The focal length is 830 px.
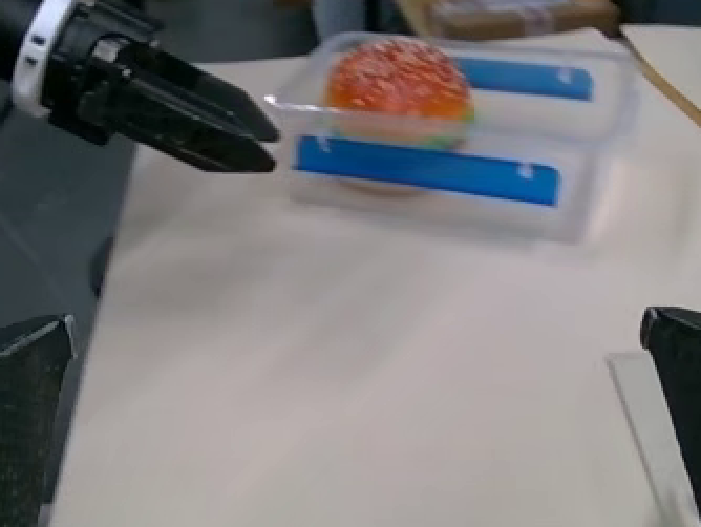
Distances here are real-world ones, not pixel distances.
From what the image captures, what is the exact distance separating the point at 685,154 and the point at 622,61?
0.076 m

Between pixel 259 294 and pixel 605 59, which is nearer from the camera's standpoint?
pixel 259 294

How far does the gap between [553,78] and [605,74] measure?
0.032 m

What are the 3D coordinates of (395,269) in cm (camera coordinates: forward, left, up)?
(44.1, -2.3, -0.3)

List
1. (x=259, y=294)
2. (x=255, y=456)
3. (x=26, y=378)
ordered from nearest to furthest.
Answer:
(x=26, y=378)
(x=255, y=456)
(x=259, y=294)

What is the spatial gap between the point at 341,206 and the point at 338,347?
13.0cm

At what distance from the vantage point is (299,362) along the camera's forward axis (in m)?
0.379

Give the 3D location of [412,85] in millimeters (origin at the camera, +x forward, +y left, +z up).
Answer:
(473, -35, 101)

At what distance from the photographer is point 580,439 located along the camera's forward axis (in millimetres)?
332

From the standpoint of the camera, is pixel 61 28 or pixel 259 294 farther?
pixel 259 294

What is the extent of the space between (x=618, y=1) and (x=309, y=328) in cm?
89.9

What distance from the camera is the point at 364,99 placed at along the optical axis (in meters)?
0.470

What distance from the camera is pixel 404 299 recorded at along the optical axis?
41.8 cm

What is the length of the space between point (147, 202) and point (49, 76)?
15.8 cm

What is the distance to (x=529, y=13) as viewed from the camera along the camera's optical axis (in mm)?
1142

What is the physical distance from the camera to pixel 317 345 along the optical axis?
1.275 ft

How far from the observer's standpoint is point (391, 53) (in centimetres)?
48.7

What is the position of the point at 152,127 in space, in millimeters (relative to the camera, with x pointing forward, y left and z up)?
(352, 85, 58)

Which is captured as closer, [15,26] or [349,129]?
[15,26]

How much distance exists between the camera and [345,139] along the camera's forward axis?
0.454 m

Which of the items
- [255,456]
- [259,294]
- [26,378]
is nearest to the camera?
[26,378]

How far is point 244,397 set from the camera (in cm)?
36.1

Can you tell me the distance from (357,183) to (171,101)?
18.6 cm
